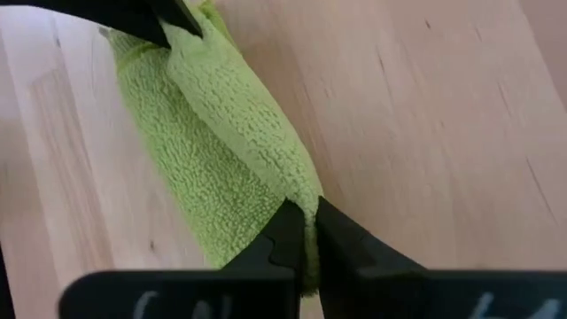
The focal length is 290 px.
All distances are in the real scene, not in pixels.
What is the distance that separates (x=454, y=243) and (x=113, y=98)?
196 millimetres

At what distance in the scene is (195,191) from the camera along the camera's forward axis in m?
0.120

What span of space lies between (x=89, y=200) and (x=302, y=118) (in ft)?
0.464

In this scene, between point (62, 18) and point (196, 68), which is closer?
point (196, 68)

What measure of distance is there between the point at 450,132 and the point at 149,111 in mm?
132

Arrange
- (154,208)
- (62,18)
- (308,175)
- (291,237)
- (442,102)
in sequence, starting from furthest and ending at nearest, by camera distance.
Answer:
1. (62,18)
2. (154,208)
3. (442,102)
4. (308,175)
5. (291,237)

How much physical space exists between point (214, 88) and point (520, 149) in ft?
0.414

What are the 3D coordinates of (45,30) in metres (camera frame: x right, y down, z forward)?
(-0.157, -0.086, 0.188)

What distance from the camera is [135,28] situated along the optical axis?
0.119 m

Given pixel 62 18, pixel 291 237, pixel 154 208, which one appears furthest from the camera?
pixel 62 18

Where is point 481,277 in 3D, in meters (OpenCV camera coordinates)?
(0.024, 0.015, 0.035)

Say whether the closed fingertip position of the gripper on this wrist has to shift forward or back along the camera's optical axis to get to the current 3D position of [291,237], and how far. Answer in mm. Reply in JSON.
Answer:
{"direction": "back", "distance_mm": 38}

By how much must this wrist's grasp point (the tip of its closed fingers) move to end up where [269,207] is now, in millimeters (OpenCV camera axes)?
(-16, 0, 1)

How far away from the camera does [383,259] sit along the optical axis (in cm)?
6.1

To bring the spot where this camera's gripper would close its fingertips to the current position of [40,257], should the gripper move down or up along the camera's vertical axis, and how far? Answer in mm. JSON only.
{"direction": "down", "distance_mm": 45}

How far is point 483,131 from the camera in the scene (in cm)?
12.0

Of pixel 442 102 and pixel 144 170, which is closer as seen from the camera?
pixel 442 102

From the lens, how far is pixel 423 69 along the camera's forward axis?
5.00 inches

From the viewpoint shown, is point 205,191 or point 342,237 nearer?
point 342,237

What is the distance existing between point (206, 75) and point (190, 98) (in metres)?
0.011

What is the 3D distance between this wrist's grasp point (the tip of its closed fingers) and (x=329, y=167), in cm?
3.4

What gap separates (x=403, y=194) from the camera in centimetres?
12.8

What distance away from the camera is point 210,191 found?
11.9cm

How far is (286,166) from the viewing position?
102mm

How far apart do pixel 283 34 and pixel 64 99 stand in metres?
0.148

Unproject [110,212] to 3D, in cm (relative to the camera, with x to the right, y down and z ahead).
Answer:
(-10.4, 3.1, 17.2)

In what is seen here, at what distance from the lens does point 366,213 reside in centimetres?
13.2
